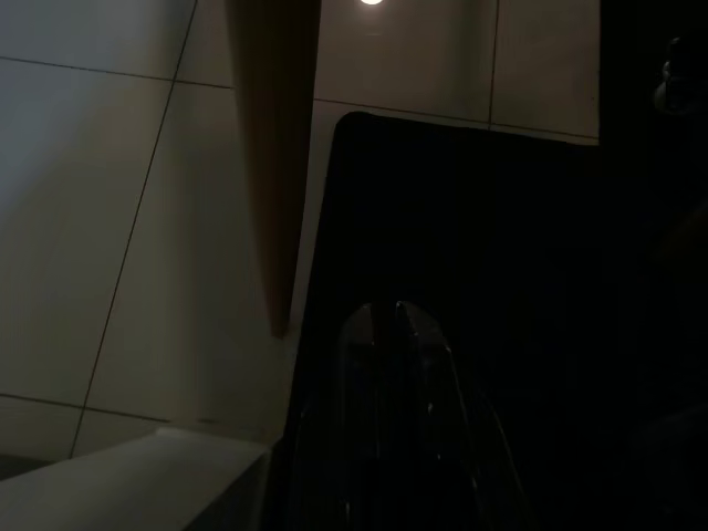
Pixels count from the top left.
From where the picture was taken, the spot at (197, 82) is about 31.6 in away.
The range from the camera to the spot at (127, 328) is 27.4 in.
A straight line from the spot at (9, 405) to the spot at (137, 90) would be 22.0 in long.
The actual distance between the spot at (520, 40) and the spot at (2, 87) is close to 37.6 in.
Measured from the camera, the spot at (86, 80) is 31.3 in away.
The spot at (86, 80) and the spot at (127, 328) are 18.3 in apart.
